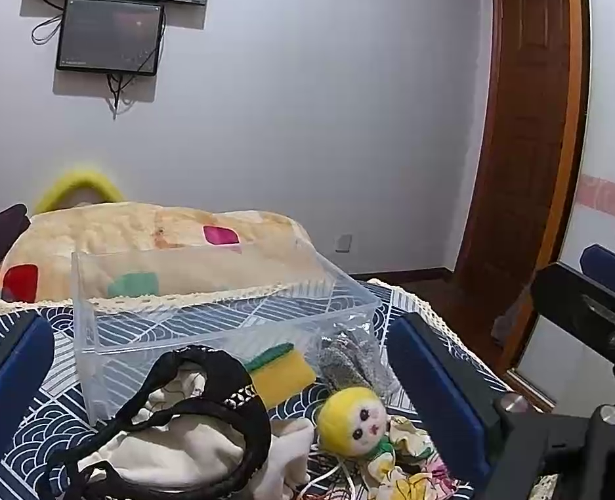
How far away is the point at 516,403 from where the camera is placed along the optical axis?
7.7 cm

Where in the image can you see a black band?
[235, 409]

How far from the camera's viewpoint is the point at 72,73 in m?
1.25

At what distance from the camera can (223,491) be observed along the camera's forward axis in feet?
0.59

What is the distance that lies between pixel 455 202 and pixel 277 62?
1.45 metres

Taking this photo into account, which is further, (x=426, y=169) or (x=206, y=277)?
(x=426, y=169)

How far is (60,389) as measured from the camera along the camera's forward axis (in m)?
0.28

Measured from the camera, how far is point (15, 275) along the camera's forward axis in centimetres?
59.1

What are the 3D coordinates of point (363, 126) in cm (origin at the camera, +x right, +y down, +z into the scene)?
(29.6, -60.2, 193.9)

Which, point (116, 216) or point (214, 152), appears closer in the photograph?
point (116, 216)

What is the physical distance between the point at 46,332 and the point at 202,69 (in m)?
1.62

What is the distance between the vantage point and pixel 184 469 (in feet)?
0.60

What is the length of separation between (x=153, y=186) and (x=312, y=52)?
0.93 meters

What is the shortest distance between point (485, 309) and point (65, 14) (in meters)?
2.56

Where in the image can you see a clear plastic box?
(222, 303)

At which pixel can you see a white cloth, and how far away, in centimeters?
(182, 454), 18.8 centimeters

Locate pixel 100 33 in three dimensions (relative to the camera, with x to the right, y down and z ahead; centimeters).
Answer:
(-73.8, -79.3, 118.3)

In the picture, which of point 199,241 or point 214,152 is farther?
point 214,152

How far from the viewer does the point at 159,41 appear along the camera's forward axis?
130.2 centimetres

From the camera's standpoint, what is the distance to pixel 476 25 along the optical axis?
2.10 m
